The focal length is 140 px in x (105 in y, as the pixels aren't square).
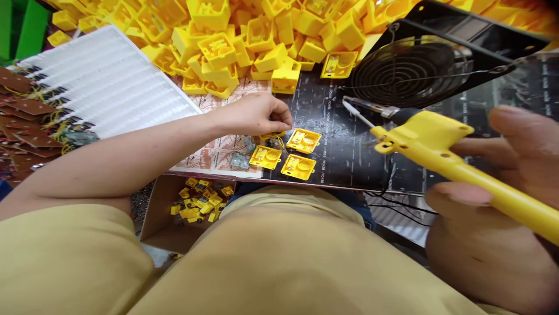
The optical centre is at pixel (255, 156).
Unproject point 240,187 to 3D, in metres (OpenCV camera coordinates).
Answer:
(-0.049, 0.131, 0.442)

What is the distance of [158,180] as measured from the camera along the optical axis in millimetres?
512

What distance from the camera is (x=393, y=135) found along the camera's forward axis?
12.4 centimetres

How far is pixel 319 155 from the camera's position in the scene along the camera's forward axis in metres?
0.242

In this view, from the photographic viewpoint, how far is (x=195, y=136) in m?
0.143

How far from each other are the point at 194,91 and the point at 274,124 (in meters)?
0.210

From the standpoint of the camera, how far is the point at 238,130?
0.159m

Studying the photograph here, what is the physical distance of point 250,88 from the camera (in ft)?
0.916

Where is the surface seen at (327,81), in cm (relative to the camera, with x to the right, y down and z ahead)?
(13.4, -18.7, 26.2)

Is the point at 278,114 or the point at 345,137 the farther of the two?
the point at 345,137

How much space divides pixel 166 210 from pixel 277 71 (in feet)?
2.339

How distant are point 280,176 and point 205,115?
0.568 feet

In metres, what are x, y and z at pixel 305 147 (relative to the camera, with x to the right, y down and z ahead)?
(0.085, -0.020, 0.241)

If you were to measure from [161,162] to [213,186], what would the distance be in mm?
494

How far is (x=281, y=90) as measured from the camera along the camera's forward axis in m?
0.259

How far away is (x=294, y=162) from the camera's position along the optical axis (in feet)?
0.757

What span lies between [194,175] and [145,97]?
0.698 ft

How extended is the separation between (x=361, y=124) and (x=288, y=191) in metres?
0.226

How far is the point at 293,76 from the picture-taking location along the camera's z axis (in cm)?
22.6
